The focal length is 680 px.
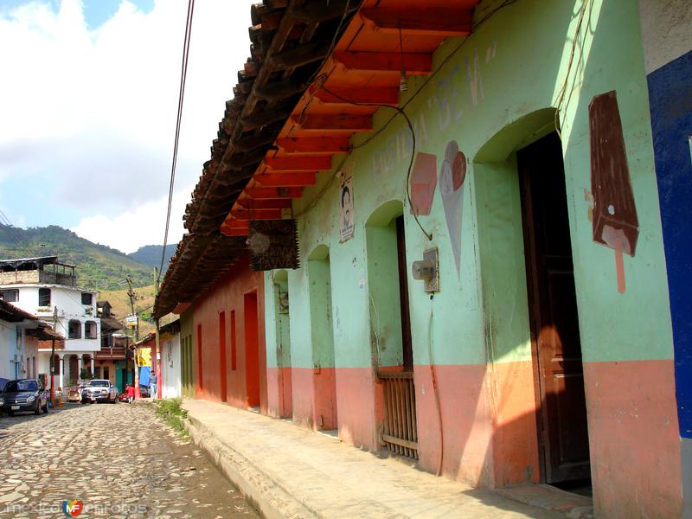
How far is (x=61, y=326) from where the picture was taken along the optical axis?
6034 centimetres

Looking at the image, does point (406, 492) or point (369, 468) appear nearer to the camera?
point (406, 492)

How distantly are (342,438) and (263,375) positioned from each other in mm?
4924

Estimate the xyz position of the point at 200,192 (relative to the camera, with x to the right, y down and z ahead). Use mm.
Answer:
(-2020, -929, 9406)

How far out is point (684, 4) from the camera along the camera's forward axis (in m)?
3.11

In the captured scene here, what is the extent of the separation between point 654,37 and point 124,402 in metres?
38.1

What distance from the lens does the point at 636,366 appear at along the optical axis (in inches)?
137

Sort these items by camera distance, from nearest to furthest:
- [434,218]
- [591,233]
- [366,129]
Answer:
1. [591,233]
2. [434,218]
3. [366,129]

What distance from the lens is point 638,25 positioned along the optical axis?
344cm

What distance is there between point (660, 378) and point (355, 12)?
309 cm

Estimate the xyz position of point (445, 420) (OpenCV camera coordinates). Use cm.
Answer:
(82, 132, 556)

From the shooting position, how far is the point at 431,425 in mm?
5844

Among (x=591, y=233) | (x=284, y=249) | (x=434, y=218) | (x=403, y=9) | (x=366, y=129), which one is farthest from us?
(x=284, y=249)

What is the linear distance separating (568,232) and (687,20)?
8.21 ft

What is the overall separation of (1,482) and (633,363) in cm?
716

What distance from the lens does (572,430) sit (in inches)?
201

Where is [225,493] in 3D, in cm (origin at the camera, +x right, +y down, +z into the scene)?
(-120, 234, 678)

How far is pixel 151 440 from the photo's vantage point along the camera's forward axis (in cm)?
1249

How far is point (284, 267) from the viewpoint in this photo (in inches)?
389

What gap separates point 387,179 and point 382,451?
284cm

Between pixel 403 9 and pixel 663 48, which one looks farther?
pixel 403 9

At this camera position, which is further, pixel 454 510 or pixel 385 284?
pixel 385 284

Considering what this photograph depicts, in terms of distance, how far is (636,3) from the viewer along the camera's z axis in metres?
3.45
